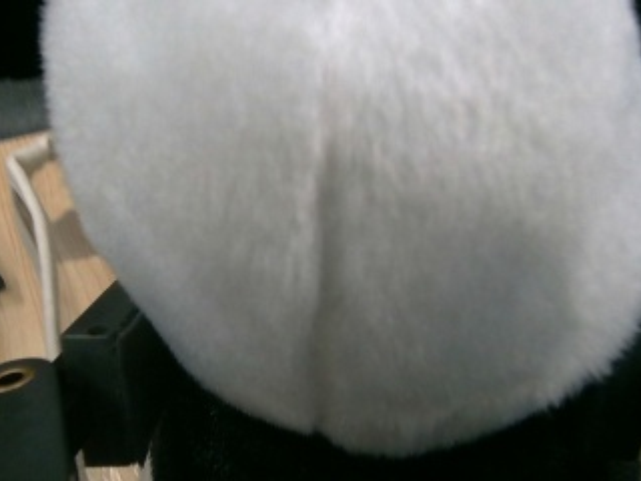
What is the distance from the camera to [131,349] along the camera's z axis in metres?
0.067

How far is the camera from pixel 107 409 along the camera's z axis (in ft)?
0.214

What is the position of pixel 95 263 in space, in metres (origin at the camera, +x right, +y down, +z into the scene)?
(-0.185, 0.019, 0.350)

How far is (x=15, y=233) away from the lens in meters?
0.353

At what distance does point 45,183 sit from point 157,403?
0.391m

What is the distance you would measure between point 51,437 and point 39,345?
1.013 ft

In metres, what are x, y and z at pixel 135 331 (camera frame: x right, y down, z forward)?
(-0.029, 0.014, 0.068)

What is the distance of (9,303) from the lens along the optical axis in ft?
1.042

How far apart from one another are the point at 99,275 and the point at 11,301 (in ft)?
0.208

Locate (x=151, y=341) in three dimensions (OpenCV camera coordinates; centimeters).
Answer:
(-2.9, 1.7, 7.3)

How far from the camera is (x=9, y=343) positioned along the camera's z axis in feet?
0.985

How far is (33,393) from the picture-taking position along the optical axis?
0.188ft

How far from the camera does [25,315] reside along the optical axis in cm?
31.4

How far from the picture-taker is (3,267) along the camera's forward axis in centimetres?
33.3

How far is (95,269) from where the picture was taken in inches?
13.64

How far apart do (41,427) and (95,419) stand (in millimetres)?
15

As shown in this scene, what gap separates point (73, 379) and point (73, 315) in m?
0.299
